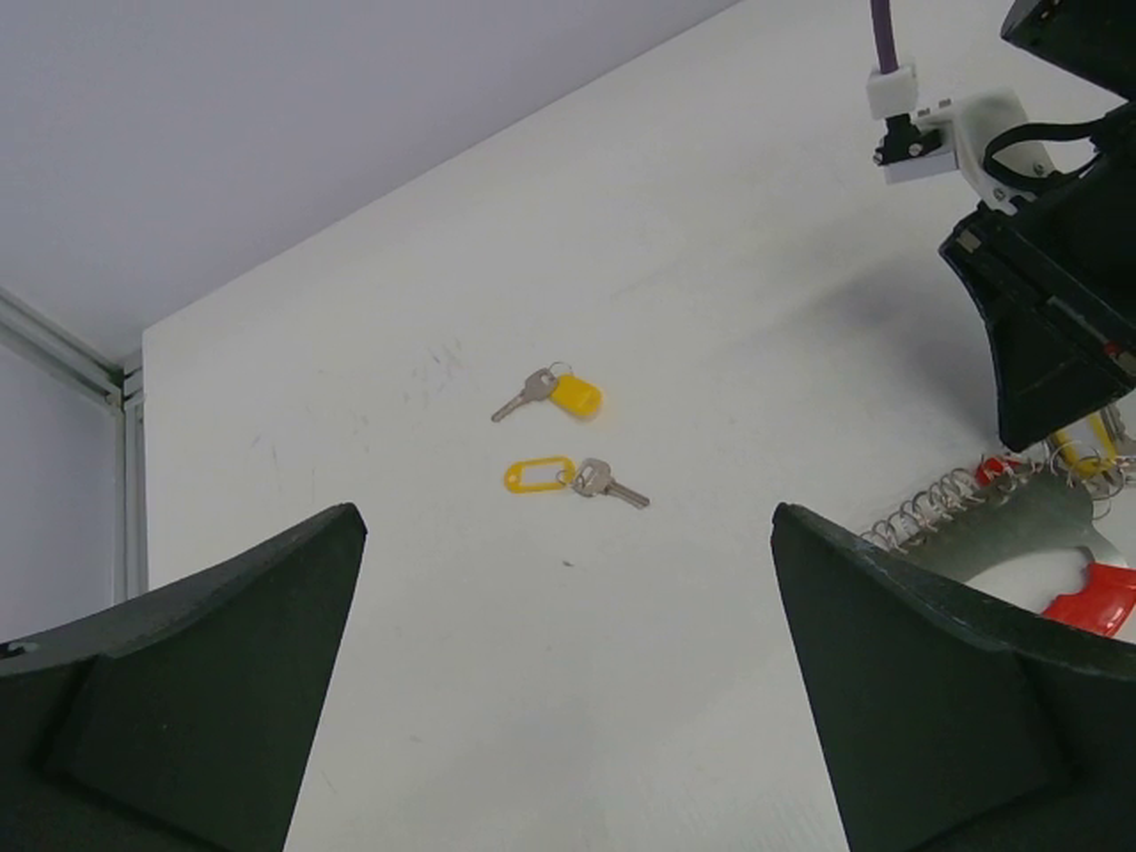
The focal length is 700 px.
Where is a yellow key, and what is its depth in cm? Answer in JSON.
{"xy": [574, 394], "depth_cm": 47.1}
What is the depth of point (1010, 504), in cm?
35.7
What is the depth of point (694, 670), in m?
0.367
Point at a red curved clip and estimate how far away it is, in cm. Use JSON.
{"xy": [1103, 604], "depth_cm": 32.0}
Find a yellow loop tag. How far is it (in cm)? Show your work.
Location: (558, 469)
Opposite edges: (504, 480), (574, 470)
Size in the image = √((574 - 504)² + (480 - 470)²) = 71 px
Actual size ≈ 4.8 cm
Depth = focal length × actual size / size in the image = 700 × 4.8 / 71 = 47.3 cm
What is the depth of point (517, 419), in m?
0.483
